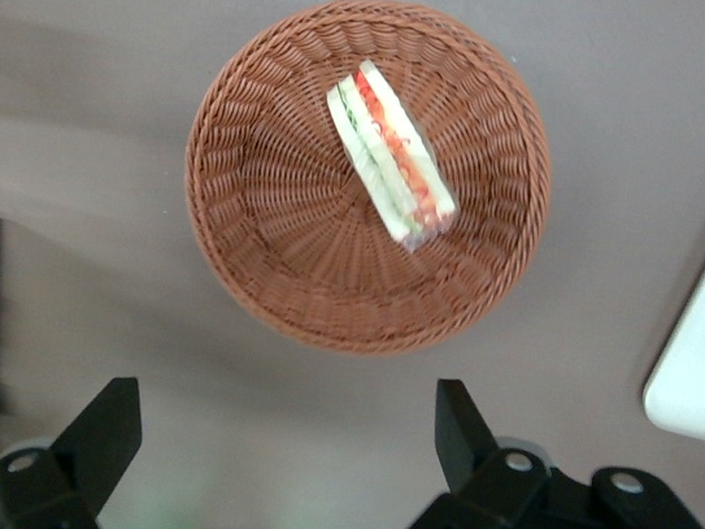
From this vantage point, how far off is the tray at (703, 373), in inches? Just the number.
18.9
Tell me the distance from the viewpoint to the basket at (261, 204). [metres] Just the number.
0.464
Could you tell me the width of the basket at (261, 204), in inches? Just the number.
11.4
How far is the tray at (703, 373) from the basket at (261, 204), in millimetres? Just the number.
451
